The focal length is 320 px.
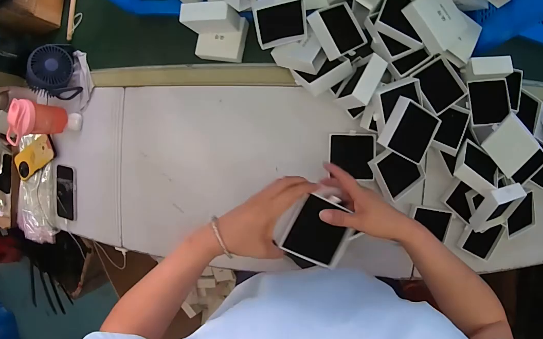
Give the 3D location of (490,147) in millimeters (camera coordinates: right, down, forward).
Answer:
(400, -27, 475)

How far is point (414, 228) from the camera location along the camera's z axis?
0.388 metres

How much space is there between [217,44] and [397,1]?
36.0cm

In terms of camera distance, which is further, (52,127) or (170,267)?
(52,127)

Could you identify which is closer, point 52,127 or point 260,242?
point 260,242

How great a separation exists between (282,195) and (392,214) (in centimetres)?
15.0

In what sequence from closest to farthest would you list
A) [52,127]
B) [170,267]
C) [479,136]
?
[170,267] < [479,136] < [52,127]

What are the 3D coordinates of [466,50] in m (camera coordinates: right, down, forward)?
(0.349, -0.198, 0.453)

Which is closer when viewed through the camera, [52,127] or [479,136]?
[479,136]

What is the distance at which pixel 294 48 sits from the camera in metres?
0.542

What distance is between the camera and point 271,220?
0.398 meters

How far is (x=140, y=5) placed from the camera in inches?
23.61

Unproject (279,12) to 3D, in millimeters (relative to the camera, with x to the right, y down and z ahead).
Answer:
(15, -265, 489)

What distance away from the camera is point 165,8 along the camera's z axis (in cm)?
59.6

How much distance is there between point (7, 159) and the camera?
0.688 m

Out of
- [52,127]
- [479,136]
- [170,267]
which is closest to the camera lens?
[170,267]

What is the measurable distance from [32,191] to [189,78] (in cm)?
57.4

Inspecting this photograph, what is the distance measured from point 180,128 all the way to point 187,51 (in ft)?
0.540

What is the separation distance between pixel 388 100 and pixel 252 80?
0.266 meters

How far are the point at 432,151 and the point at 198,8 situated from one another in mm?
526

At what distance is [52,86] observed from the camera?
607 millimetres

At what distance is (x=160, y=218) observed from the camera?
26.64 inches

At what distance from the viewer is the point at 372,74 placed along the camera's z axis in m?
0.473
